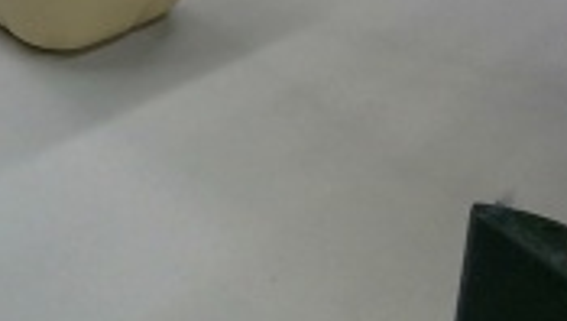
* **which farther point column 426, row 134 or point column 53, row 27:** point column 426, row 134
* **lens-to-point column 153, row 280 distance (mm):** 192
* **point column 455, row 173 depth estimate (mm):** 274
